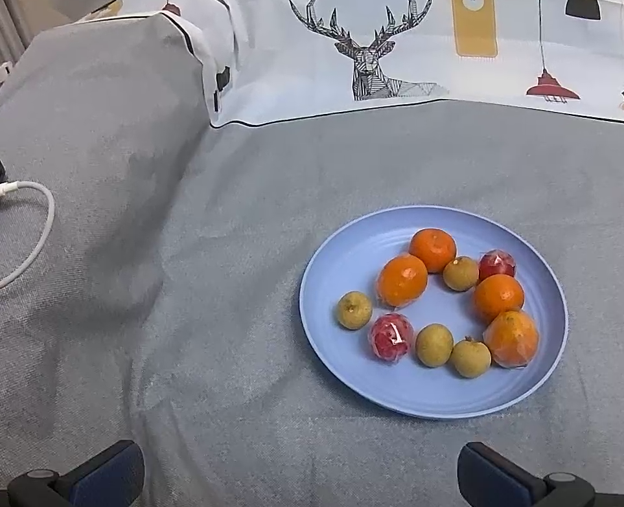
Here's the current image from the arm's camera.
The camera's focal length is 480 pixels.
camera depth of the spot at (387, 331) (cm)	32
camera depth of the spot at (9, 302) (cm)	23
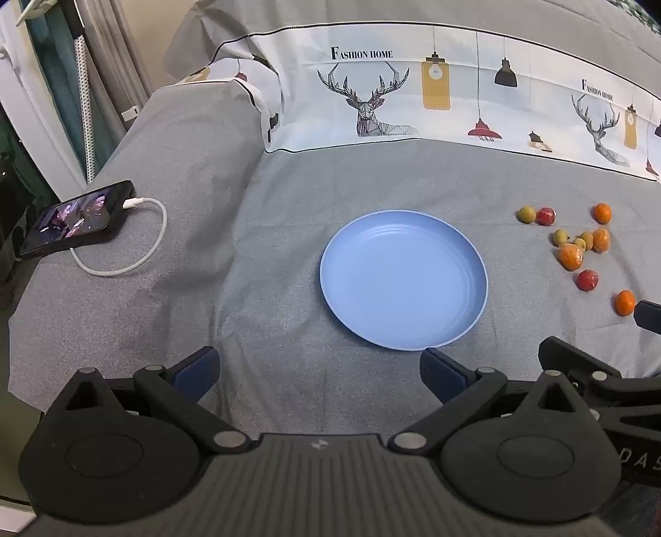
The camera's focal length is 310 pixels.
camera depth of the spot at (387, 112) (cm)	59
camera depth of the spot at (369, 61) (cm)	54
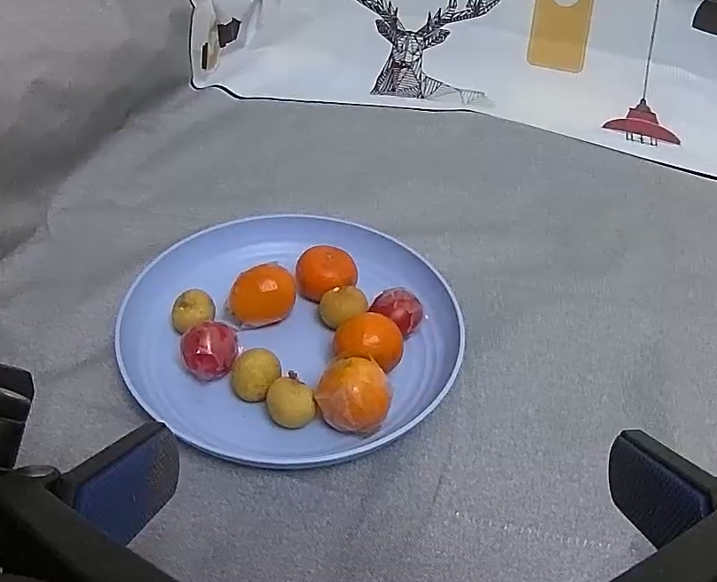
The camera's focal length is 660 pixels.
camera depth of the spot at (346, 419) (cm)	34
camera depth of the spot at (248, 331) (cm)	40
